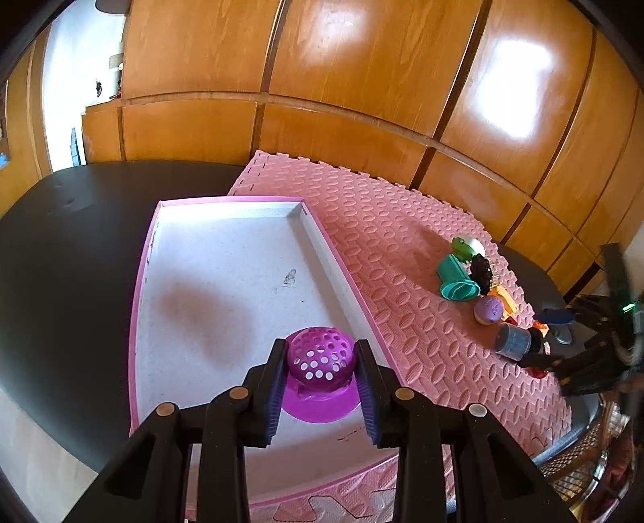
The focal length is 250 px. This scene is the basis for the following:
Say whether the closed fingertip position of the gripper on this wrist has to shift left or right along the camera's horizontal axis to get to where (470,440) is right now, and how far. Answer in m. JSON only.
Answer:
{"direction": "right", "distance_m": 0.043}

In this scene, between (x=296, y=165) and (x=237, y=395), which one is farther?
(x=296, y=165)

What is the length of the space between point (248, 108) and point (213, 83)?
0.10 metres

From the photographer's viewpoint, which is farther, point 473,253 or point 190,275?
point 473,253

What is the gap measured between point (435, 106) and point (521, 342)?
1.570 feet

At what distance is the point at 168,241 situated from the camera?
0.24 metres

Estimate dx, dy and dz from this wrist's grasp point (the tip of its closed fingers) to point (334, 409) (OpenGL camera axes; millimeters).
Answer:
(7, -31, 17)

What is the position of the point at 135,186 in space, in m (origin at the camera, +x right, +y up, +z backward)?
(-0.368, 0.186, -0.363)

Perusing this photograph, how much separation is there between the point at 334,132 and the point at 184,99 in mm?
353

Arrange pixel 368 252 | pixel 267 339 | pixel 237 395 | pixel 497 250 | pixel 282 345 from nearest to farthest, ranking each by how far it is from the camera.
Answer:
pixel 237 395, pixel 282 345, pixel 267 339, pixel 368 252, pixel 497 250

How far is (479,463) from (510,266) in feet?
2.01

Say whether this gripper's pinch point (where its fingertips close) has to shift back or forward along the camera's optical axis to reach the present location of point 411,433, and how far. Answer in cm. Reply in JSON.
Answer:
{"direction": "back", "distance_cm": 7.4}

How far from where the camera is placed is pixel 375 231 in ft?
1.20

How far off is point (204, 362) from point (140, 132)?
60.8cm

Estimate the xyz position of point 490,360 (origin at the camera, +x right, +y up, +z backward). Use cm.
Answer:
(21.7, -10.3, -25.1)

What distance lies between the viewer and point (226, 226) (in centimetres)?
27.8

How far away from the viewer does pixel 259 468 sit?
12.9 cm

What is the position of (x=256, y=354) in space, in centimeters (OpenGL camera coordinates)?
(-5.1, -5.9, -18.9)

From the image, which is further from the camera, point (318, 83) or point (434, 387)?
point (318, 83)

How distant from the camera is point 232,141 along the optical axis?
465 mm

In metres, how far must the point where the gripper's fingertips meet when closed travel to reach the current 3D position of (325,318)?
0.10

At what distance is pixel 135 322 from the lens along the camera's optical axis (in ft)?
0.48

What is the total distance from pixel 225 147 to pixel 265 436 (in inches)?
22.60

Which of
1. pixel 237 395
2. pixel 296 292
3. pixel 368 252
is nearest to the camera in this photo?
pixel 237 395

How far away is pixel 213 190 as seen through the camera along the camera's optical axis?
1.275 feet

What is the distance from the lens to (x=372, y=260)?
0.32 metres

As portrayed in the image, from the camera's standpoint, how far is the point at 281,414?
160 mm
